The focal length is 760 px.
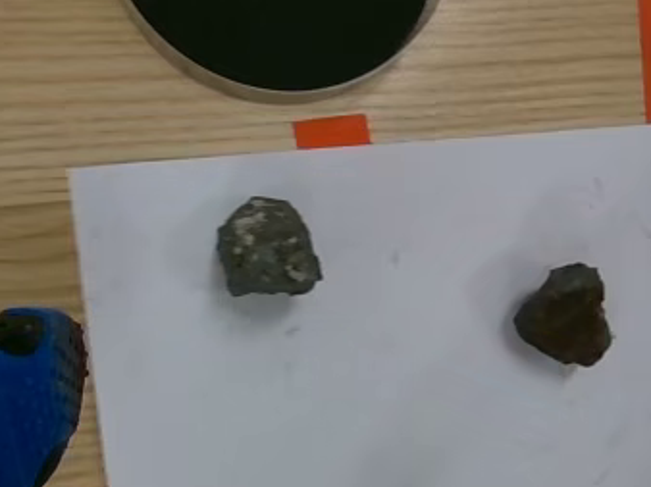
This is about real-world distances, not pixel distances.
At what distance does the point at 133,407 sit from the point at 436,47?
0.406ft

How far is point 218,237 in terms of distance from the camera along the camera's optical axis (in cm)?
19.2

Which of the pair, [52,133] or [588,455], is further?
[588,455]

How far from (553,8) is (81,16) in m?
0.125

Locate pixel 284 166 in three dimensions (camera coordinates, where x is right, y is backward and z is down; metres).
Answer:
(-0.011, -0.200, -0.019)

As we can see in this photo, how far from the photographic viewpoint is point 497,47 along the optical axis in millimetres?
215

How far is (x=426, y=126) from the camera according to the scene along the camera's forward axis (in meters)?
0.209

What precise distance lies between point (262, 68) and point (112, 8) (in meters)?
0.039

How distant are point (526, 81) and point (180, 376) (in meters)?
0.123

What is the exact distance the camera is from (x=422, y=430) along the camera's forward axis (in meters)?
0.202

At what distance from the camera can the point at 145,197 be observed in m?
0.192

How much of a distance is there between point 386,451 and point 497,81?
0.345 ft

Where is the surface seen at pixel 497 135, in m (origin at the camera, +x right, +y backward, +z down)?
(0.047, -0.213, -0.029)

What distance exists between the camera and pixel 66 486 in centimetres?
18.3

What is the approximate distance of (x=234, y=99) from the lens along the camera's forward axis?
199mm

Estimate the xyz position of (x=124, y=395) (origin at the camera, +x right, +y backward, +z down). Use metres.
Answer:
(-0.051, -0.187, 0.038)

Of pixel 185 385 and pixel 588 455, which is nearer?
pixel 185 385

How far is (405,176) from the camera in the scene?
0.207m

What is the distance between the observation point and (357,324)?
20.1cm

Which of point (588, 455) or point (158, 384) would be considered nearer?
point (158, 384)

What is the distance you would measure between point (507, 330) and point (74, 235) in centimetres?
11.7
